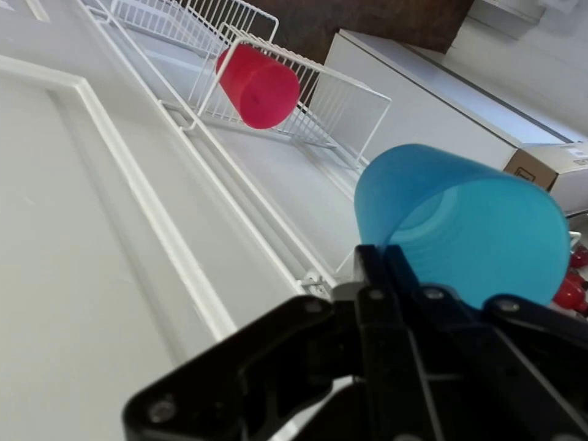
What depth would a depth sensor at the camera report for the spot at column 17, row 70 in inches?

18.2 inches

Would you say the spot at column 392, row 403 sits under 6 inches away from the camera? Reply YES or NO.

YES

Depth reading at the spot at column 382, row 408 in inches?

3.0 inches

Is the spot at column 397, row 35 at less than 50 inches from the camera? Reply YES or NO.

NO

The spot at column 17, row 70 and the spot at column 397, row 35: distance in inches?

62.1 inches

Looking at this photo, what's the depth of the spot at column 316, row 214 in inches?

19.9 inches

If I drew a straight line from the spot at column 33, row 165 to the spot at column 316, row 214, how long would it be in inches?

11.0 inches

